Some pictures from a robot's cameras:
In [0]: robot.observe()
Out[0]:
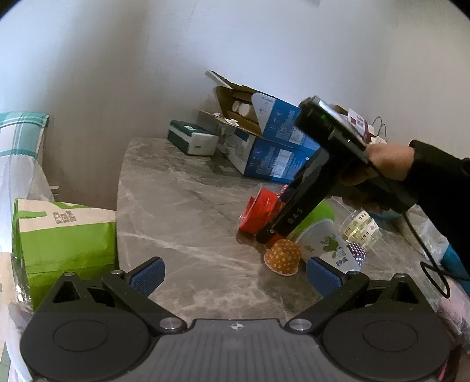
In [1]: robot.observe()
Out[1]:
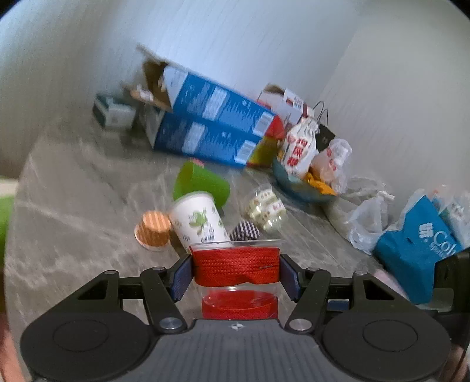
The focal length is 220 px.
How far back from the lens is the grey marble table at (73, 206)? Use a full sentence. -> The camera is separated from the grey marble table at (73, 206) by 23.8 centimetres.
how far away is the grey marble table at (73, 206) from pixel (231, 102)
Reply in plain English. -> Straight-line distance, pixel (231, 102) to the grey marble table at (73, 206): 43.4 centimetres.
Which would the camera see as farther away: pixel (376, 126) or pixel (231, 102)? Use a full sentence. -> Between pixel (376, 126) and pixel (231, 102), the object deeper in the scene is pixel (376, 126).
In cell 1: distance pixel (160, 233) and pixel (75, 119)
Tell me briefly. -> Between pixel (160, 233) and pixel (75, 119), the distance is 46.5 centimetres.
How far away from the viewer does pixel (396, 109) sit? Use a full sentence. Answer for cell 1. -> The estimated depth of pixel (396, 109) from the camera is 74.8 centimetres.
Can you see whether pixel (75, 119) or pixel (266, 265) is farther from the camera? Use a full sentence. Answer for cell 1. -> Of the pair pixel (75, 119) and pixel (266, 265), the one farther out is pixel (75, 119).
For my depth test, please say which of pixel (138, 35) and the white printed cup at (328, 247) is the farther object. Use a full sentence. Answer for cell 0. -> Between the white printed cup at (328, 247) and pixel (138, 35), the one that lies farther from the camera is pixel (138, 35).
